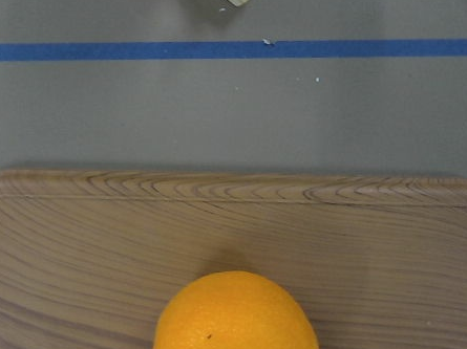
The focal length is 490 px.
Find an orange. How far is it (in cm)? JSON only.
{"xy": [233, 326], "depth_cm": 20.0}
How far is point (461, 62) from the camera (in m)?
0.28
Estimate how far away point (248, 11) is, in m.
0.28
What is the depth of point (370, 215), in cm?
26.1
